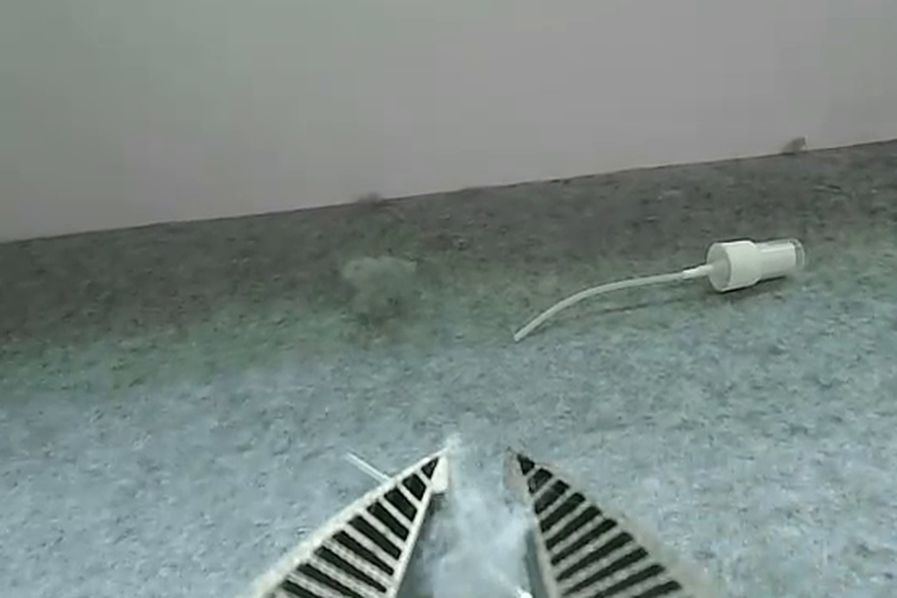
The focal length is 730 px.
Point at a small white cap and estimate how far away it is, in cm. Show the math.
Pixel: (739, 263)
Edges: (711, 268), (804, 256)
Size in pixels = √((804 - 711)² + (268 - 256)²) = 94 px
Physical size ≈ 4.6 cm
Distance = focal length · physical size / size in pixels = 730 · 4.6 / 94 = 35.7 cm
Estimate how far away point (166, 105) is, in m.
0.418
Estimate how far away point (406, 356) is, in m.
0.337
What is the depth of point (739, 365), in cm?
31.3
